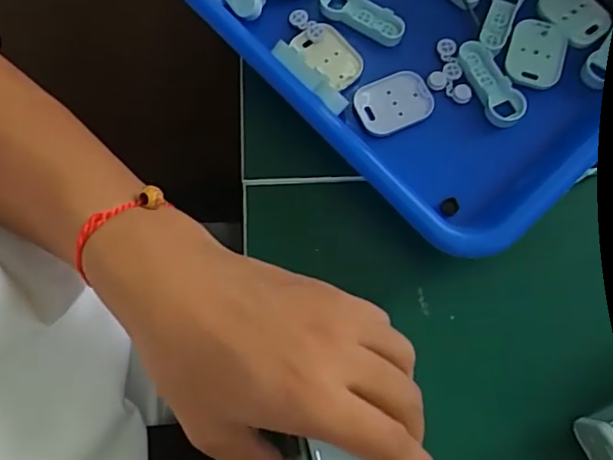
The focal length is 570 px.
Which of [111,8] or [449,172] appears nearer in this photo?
[449,172]

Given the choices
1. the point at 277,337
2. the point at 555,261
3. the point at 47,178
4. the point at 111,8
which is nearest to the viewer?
the point at 277,337

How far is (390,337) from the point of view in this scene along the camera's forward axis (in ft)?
0.776

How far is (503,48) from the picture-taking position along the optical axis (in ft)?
1.001

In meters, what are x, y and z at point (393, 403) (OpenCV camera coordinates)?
(0.033, 0.067, 0.218)

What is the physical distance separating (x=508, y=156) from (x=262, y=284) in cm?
15.1

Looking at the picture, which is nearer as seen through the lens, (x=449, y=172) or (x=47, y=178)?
(x=47, y=178)

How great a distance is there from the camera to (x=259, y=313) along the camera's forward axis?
0.696 feet

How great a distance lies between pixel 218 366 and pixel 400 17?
0.685 ft

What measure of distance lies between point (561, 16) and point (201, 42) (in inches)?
15.96

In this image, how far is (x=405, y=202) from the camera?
0.861 ft

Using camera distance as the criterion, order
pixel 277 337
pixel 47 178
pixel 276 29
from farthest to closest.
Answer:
pixel 276 29 > pixel 47 178 > pixel 277 337

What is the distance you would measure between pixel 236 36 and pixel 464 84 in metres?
0.121

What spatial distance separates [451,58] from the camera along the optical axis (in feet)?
1.000

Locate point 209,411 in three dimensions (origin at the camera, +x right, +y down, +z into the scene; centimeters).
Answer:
(-3.6, 6.7, 20.9)

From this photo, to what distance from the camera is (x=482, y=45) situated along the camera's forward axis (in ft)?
0.995

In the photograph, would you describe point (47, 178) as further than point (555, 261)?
No

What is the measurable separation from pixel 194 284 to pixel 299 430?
0.066 m

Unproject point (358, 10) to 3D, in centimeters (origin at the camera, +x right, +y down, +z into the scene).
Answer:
(2.9, -12.1, 31.4)

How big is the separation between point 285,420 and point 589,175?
201mm

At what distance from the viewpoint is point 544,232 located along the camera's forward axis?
0.288m

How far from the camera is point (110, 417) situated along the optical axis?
0.868 ft

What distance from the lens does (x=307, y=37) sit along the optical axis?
0.310m
